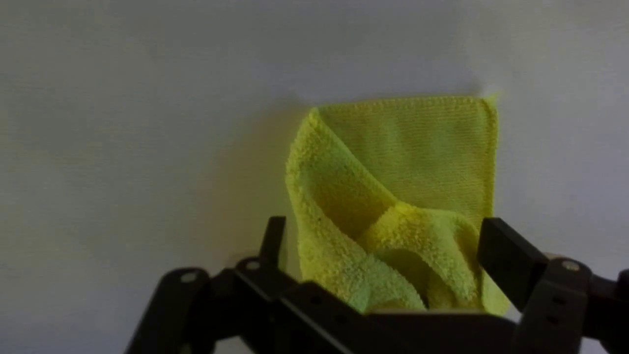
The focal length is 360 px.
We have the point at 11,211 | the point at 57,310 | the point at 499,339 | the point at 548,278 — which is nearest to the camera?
the point at 499,339

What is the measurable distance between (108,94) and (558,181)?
248mm

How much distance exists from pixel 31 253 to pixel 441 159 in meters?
0.231

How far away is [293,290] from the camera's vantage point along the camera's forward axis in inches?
3.78

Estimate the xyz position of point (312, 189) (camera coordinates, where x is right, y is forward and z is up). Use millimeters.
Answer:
(-2, 189, -5)

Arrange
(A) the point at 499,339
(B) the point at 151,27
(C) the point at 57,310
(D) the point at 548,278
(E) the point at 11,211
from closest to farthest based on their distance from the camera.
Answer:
1. (A) the point at 499,339
2. (D) the point at 548,278
3. (B) the point at 151,27
4. (E) the point at 11,211
5. (C) the point at 57,310

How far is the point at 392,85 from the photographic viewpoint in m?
0.185

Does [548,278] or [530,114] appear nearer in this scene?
[548,278]

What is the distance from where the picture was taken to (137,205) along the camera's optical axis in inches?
7.63

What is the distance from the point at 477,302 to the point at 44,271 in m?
0.242

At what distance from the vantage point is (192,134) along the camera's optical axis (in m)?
0.184

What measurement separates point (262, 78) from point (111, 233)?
4.67 inches

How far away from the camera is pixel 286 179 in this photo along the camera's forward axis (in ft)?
0.614

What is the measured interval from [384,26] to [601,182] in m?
0.160

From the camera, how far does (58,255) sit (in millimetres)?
199

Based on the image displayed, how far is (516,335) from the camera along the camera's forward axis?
78mm

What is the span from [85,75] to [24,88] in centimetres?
2.9

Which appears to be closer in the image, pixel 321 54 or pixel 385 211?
pixel 321 54

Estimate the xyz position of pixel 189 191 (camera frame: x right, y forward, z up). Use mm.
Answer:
(-68, 194, -7)

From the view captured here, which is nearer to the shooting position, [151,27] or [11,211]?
[151,27]

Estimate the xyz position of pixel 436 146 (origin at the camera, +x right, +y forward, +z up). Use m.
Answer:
(0.066, 0.197, 0.018)

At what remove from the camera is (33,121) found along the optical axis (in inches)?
6.91

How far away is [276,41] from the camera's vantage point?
17.3 centimetres
